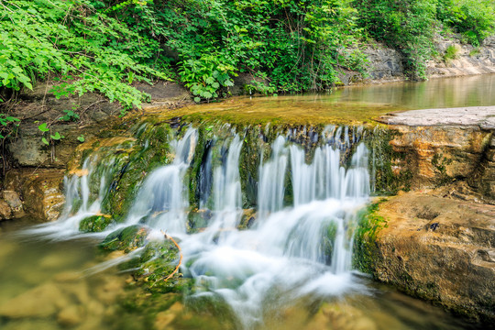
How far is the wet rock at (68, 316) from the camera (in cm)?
272.1
